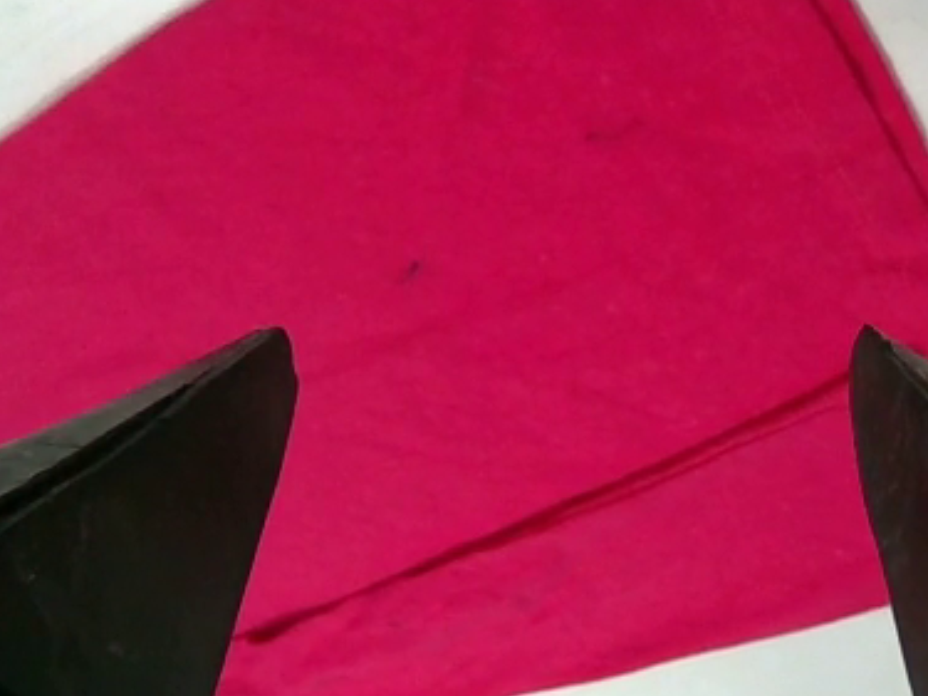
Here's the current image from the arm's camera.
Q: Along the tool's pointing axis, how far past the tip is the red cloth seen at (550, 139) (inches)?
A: approx. 4.3 in
